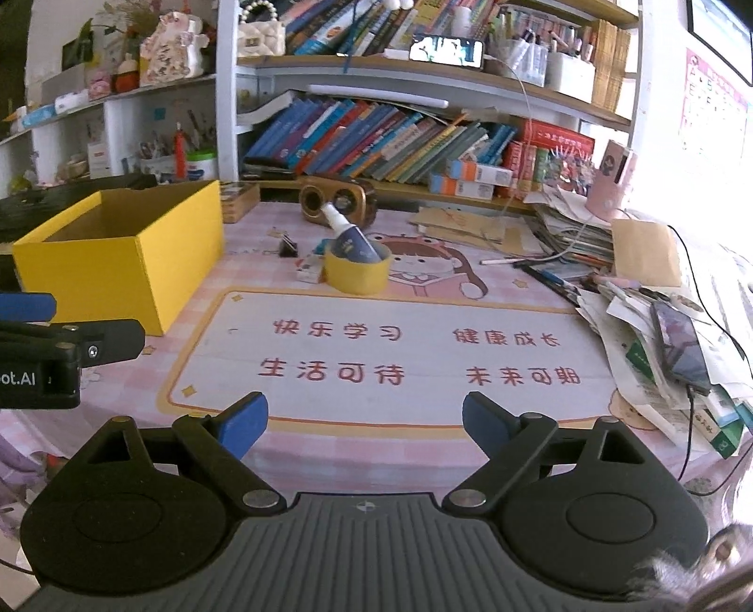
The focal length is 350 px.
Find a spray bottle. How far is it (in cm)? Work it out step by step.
Pixel: (348, 245)
Opposite edges: (331, 249), (358, 227)
Apparent size = √((358 − 331)² + (249 − 227)²) = 35 px
Real size ≈ 4.6 cm
Distance from the camera = focal length × real size ÷ apparent size = 350 × 4.6 ÷ 35 = 46.0 cm
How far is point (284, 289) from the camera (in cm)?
43.6
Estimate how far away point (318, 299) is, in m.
0.425
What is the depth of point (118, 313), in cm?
32.2
